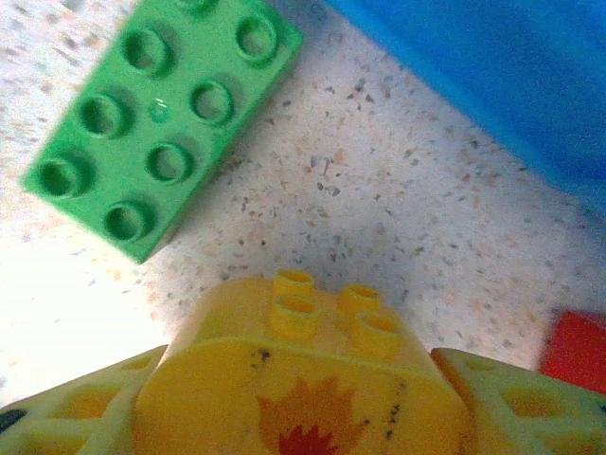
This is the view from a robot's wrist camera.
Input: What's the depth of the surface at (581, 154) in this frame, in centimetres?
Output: approximately 6.9 cm
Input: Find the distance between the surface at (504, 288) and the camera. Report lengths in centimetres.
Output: approximately 11.4 cm
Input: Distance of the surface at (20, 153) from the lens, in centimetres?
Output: approximately 9.7 cm
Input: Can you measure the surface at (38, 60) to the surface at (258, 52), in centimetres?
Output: approximately 5.9 cm
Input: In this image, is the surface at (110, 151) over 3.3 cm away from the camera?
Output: yep
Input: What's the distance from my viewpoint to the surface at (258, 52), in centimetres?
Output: approximately 8.0 cm
